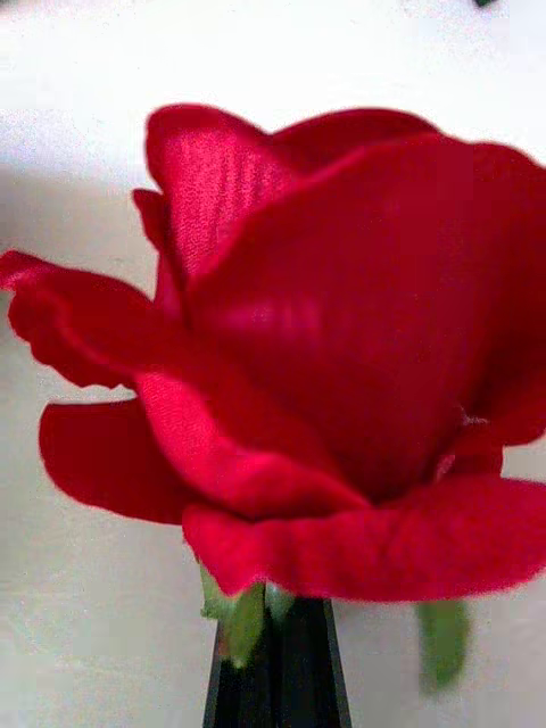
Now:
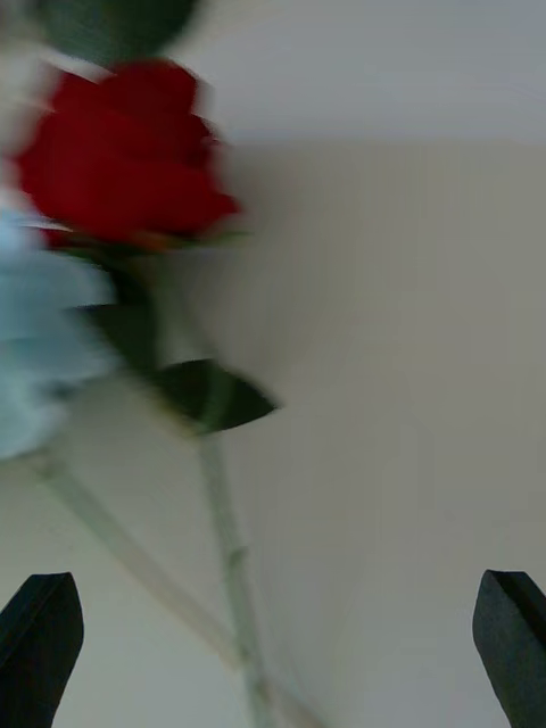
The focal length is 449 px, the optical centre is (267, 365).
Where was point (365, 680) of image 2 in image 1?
out of view
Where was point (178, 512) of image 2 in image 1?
out of view
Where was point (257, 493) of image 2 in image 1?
out of view
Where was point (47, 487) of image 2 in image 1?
out of view
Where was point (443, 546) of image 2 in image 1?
out of view
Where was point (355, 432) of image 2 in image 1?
out of view
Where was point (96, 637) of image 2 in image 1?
out of view
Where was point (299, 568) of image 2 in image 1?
out of view
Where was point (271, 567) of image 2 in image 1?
out of view
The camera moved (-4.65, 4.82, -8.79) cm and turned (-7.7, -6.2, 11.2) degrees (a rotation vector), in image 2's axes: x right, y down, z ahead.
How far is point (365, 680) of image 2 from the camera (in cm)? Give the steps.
Match in image 1: out of view, so can't triangulate
Depth ≈ 20.2 cm
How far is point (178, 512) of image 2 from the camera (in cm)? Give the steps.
Match in image 1: out of view, so can't triangulate
Depth ≈ 21.8 cm
